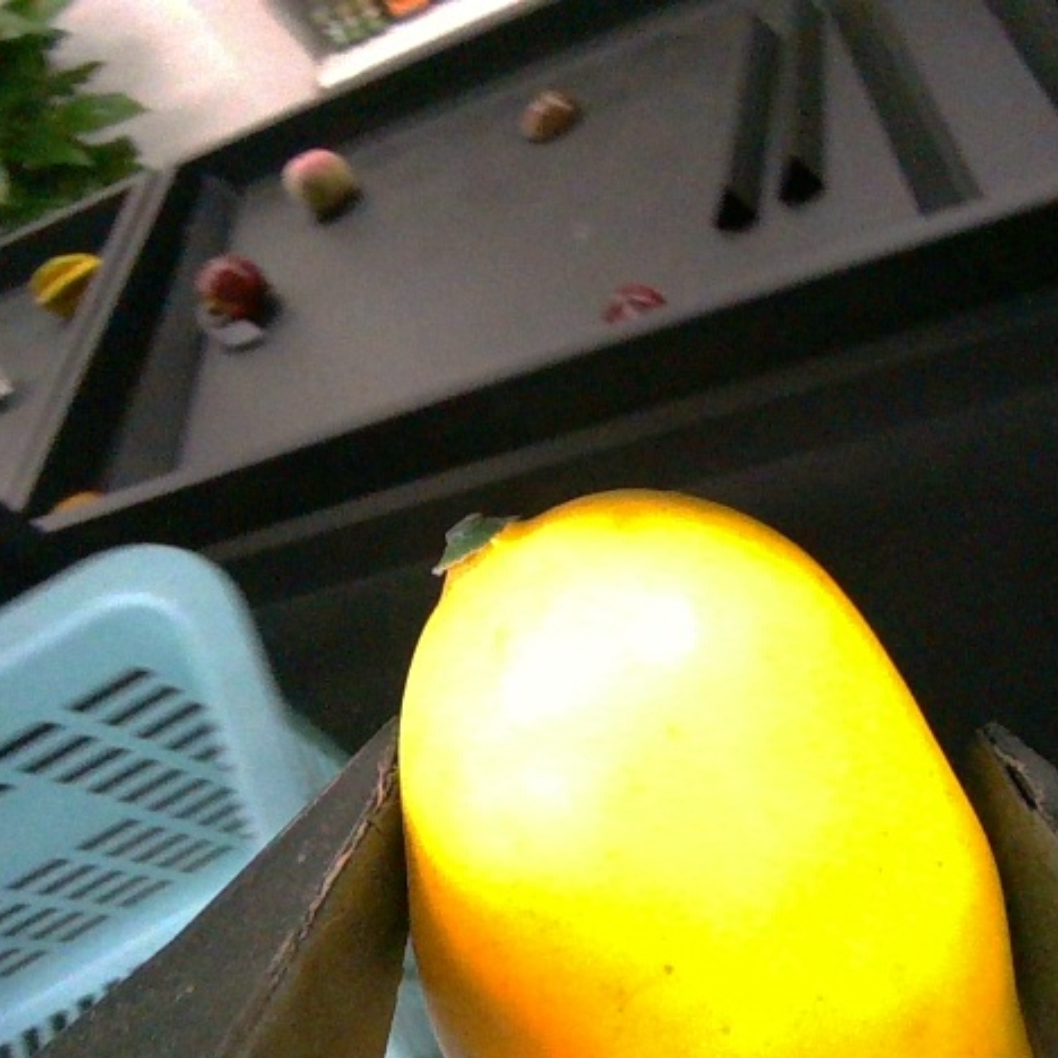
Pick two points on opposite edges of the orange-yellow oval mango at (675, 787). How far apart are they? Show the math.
Physical size ≈ 5.3 cm
Endpoints: (401, 787), (961, 787)
Size in pixels = 961 - 401 = 560 px
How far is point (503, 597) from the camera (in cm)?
8.5
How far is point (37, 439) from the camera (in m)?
1.01
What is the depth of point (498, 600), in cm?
8.5
